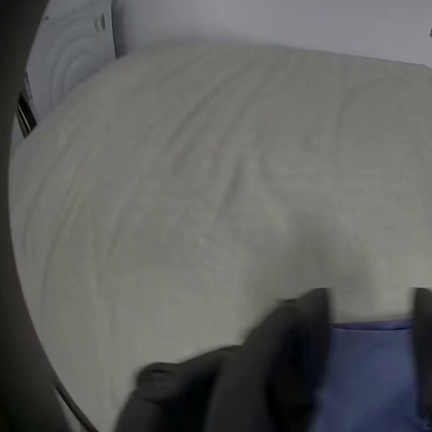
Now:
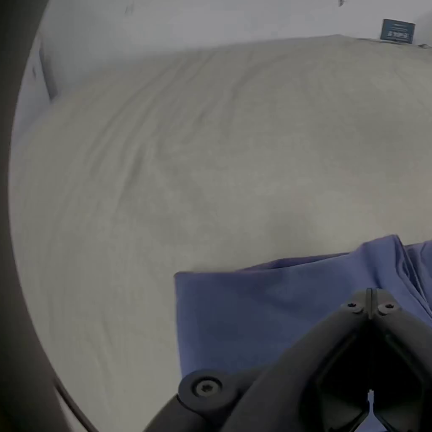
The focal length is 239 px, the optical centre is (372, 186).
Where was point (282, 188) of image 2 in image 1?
[398, 243]
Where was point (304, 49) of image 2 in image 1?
[394, 77]
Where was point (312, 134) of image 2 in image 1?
[419, 188]
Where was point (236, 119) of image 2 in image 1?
[344, 152]
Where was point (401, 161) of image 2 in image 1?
out of view
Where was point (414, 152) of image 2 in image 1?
out of view
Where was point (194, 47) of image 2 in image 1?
[279, 45]
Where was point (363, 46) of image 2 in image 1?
out of view
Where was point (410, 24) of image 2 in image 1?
out of view
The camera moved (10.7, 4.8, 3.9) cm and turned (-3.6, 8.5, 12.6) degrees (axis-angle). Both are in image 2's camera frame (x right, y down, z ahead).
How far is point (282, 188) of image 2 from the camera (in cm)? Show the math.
Same point in image 1: (398, 243)
Lens distortion: too large to triangulate
Depth by eye ≈ 26.9 cm
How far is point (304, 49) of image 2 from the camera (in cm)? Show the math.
Same point in image 1: (394, 77)
Lens distortion: too large to triangulate
Depth by eye ≈ 70.9 cm
